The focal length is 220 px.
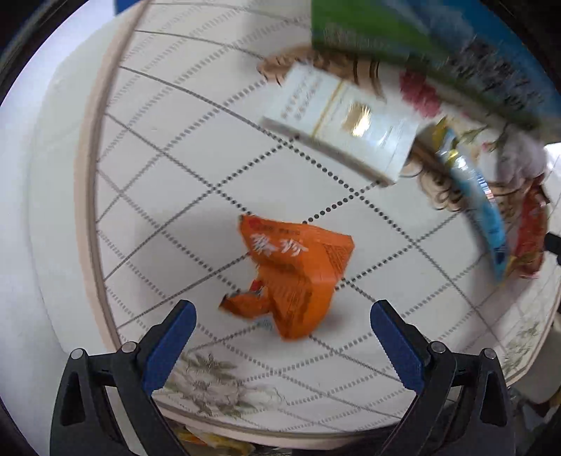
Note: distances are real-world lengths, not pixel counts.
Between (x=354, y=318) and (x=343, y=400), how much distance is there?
114 millimetres

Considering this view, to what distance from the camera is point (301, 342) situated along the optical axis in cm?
16.9

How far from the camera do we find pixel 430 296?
15.2 cm

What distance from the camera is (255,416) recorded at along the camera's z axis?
7.75 inches

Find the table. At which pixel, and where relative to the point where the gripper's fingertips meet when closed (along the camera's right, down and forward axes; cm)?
(147, 196), offset (-11.8, -7.2, 3.0)

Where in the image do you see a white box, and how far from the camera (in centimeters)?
(340, 122), 13.0 centimeters

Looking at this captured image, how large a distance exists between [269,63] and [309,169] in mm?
99

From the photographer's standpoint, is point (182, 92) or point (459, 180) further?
point (182, 92)

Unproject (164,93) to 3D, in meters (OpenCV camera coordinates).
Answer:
(-0.108, -0.134, 0.143)

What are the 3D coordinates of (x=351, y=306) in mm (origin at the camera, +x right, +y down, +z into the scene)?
(55, 54, 159)

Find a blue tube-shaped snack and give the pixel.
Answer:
(473, 196)

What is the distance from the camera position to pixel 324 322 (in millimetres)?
164

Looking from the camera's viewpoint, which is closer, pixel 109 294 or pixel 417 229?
pixel 417 229

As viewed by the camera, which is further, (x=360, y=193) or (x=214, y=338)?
(x=214, y=338)

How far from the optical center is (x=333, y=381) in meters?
0.175

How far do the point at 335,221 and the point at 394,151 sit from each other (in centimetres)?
6.8

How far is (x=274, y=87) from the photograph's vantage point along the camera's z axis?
0.135 m

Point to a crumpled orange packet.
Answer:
[292,276]

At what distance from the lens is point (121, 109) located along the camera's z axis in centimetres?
14.8

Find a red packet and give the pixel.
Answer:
(531, 235)

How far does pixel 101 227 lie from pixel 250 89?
202 millimetres

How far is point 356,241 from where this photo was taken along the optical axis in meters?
0.150
